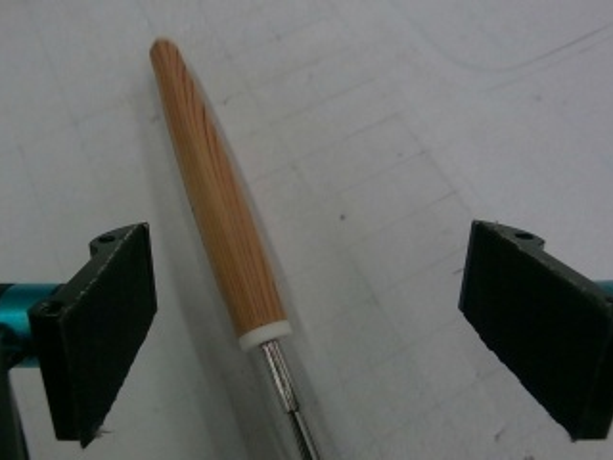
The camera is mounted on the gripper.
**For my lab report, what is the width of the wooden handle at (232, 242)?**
1.5 cm

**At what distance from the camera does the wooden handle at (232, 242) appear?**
12.7 cm

